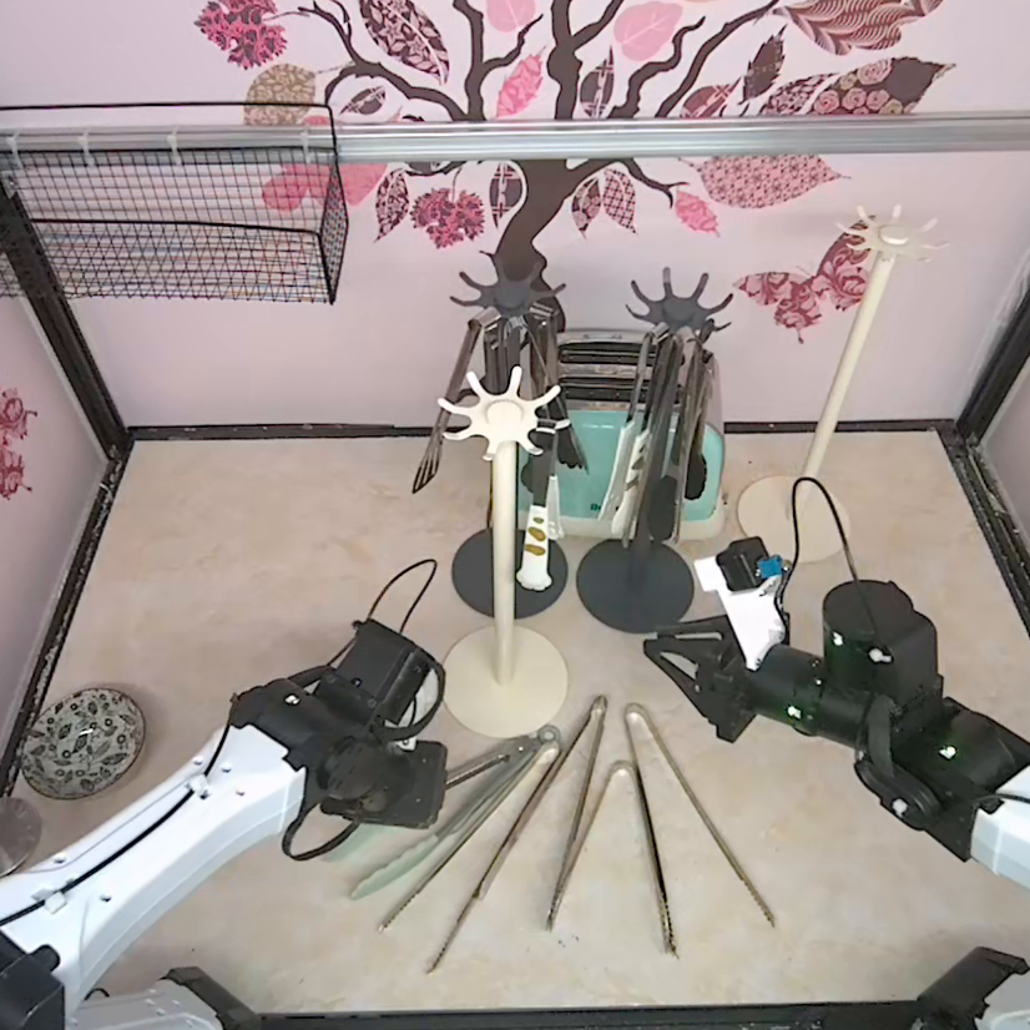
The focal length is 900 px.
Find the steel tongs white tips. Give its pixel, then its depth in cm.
(624, 494), 86.1 cm
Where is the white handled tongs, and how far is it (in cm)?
(546, 521), 73.7 cm
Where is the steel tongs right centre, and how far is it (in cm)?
(632, 716), 96.6 cm
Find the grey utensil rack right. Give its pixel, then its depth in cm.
(645, 584), 107.1 cm
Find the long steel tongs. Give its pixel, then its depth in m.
(549, 748), 0.938 m
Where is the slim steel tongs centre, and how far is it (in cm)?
(580, 794), 89.5 cm
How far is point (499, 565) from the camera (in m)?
0.819
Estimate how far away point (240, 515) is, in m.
1.148
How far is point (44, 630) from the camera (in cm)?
109.3
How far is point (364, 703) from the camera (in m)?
0.646
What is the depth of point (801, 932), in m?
0.830
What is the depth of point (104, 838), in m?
0.480
